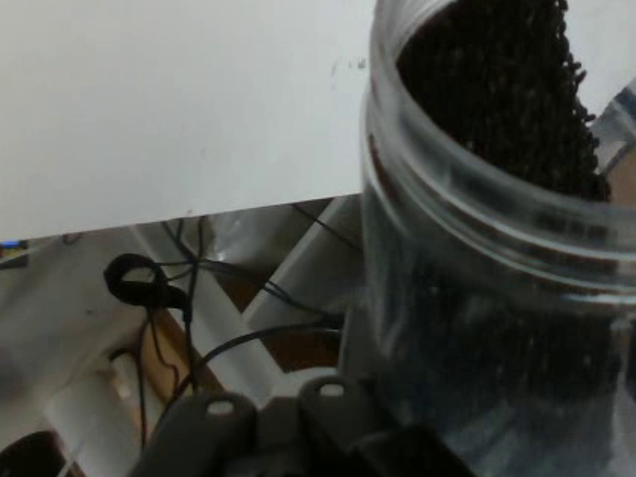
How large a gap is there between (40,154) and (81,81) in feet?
0.12

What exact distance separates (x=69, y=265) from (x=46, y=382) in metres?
0.37

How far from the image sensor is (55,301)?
5.304ft

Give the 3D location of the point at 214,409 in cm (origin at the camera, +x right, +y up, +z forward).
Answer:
(-1.5, -2.6, 13.9)

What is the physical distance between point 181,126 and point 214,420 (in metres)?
0.29

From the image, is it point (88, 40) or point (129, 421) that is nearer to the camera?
point (88, 40)

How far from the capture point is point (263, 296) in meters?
1.41

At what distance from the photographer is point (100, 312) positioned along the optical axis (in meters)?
1.74

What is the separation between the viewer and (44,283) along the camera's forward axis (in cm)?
154.9

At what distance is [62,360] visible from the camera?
5.888 ft

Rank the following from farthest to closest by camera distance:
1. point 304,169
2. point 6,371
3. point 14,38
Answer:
point 6,371 > point 304,169 > point 14,38

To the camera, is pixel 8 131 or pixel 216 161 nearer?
pixel 8 131

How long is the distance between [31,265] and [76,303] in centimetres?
20.1

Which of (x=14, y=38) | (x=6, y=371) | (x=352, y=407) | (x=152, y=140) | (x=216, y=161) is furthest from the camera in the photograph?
(x=6, y=371)

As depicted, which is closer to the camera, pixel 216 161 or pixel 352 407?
pixel 352 407

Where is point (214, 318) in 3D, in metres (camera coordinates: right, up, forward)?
(-0.101, -0.078, 0.903)

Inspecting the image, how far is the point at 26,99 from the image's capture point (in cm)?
34.1

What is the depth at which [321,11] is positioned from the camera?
1.341ft

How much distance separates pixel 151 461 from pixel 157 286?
66.7 cm

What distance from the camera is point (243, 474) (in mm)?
132

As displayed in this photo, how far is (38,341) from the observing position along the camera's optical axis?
169.0 cm

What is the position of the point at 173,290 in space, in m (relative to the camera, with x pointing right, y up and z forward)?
(-0.121, -0.044, 0.779)

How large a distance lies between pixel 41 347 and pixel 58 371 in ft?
0.41
